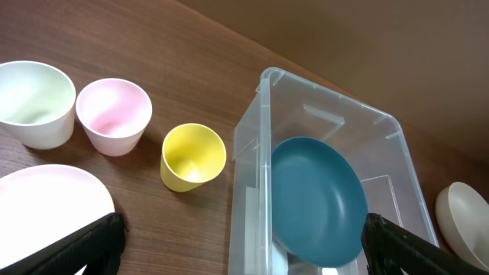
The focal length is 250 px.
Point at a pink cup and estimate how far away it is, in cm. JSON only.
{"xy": [114, 109], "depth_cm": 32.7}
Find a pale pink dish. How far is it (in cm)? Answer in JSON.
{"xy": [55, 198], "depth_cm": 27.6}
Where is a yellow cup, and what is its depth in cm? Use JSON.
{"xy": [194, 149], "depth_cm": 34.9}
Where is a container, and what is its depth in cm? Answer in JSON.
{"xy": [296, 108], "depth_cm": 39.9}
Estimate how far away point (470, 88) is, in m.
0.59
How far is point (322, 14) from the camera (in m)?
0.50
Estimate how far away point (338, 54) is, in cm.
57.0
